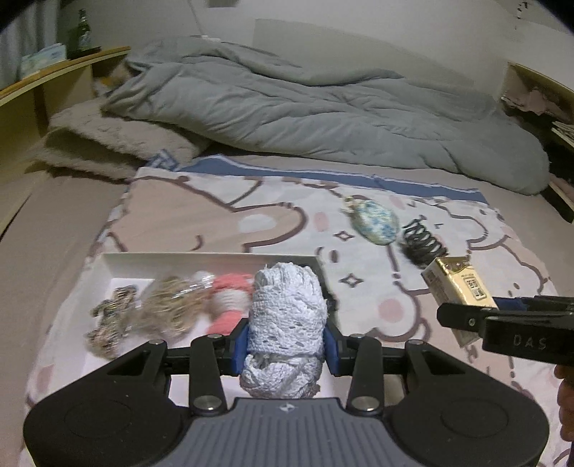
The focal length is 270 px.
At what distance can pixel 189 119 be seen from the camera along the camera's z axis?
54.1 cm

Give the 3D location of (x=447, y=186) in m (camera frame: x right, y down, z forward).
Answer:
(0.482, -0.231, 0.681)

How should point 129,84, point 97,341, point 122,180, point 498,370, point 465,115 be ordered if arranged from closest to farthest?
point 97,341 → point 498,370 → point 129,84 → point 122,180 → point 465,115

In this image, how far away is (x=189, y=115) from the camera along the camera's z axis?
534 mm

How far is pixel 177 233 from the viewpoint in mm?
424

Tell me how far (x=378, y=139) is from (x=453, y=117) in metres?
0.52

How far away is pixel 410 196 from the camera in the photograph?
1.883 ft

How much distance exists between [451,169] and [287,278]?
90.8 cm

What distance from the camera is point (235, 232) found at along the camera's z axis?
1.452 feet

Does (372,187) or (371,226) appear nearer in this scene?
(371,226)

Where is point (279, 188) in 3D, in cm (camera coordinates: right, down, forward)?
(-1.5, -14.8, 51.8)

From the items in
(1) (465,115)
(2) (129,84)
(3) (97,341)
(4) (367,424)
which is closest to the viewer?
(4) (367,424)

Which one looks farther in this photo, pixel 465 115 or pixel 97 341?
pixel 465 115

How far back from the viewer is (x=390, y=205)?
539mm

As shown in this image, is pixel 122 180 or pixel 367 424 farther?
pixel 122 180

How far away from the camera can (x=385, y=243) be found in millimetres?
455

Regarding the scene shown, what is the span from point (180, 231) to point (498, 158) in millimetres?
1153

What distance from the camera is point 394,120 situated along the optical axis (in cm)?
72.6

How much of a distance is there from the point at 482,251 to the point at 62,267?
0.83 meters

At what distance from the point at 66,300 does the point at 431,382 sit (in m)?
0.41

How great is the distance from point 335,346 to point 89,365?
0.31 metres

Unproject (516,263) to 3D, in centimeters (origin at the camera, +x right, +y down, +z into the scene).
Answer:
(55.1, 0.0, 46.8)

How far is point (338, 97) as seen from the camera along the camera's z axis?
80.2cm
